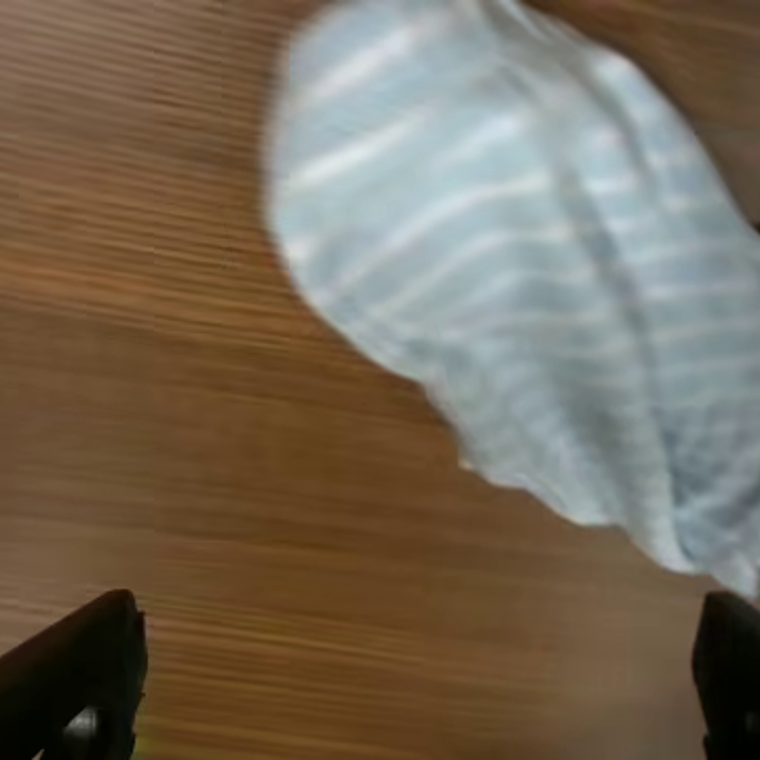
Q1. Relative to my gripper, is the pale-blue garment seen at (x=520, y=243) on the left or the right? Return JSON.
A1. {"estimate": "right"}

Q2. Is the pale-blue garment seen at (x=520, y=243) still farther away than 30 millimeters along the line the tool tip is pointing? Return JSON.
A2. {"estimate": true}

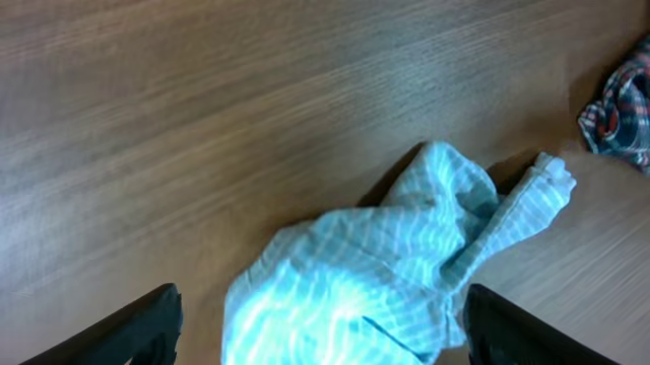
Q3. Relative to my gripper, is the striped cloth seen at (x=343, y=298) on the left or the right? Return JSON.
A3. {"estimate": "right"}

Q4. Is the striped cloth seen at (x=343, y=298) still farther away than 100 millimeters along the line the tool tip is pointing? Return JSON.
A4. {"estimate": false}

